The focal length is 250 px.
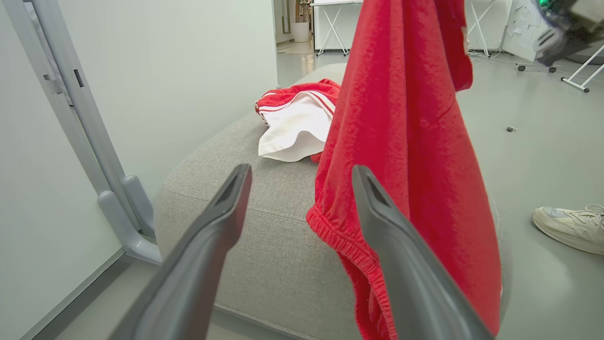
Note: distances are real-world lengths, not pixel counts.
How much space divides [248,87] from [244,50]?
155 millimetres

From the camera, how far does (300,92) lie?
1.290 ft

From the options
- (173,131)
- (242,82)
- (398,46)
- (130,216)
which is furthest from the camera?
(242,82)

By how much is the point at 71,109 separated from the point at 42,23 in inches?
6.40

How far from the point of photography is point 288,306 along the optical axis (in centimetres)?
37.4

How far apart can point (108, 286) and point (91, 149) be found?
0.351m

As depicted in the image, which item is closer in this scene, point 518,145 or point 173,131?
point 173,131

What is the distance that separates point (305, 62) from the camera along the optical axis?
138.18 inches

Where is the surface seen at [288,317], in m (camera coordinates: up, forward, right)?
(-0.224, 0.389, -0.020)

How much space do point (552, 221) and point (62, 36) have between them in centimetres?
124.7

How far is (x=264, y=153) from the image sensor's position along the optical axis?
378mm

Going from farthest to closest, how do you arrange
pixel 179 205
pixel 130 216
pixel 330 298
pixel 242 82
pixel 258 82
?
pixel 258 82
pixel 242 82
pixel 130 216
pixel 179 205
pixel 330 298

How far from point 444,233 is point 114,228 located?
704 mm

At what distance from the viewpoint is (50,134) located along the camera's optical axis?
447mm

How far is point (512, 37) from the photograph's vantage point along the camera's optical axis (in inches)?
98.97

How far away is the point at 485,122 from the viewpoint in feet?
4.458

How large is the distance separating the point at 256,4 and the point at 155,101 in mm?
699

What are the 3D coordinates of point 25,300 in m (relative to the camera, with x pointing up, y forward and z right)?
(-0.250, 0.436, -0.524)

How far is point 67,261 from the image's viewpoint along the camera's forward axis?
0.504m

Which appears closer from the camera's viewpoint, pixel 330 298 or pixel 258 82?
pixel 330 298

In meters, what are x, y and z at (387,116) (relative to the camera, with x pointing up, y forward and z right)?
(0.034, 0.158, 0.054)

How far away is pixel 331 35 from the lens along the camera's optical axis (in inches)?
147.48

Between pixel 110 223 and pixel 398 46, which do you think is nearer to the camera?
pixel 398 46
